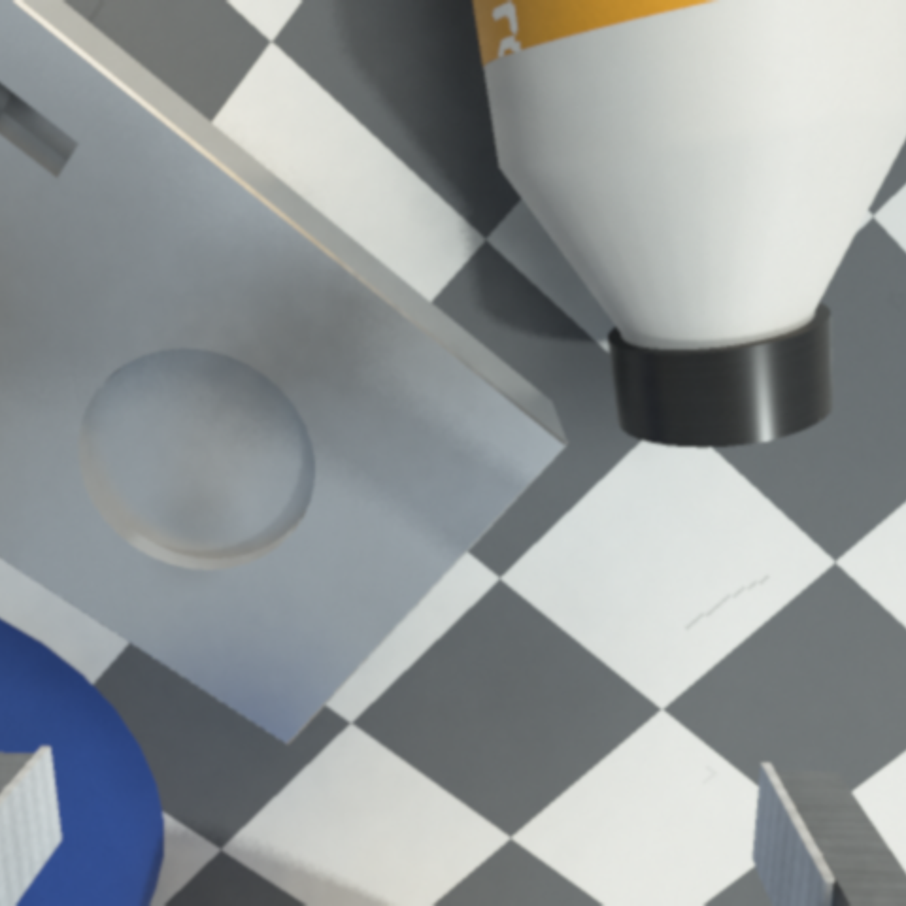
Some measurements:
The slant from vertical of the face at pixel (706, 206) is 58 degrees.
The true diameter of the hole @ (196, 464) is 37 millimeters.
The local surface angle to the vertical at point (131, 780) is 0 degrees.
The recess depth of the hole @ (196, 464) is 4 millimeters.
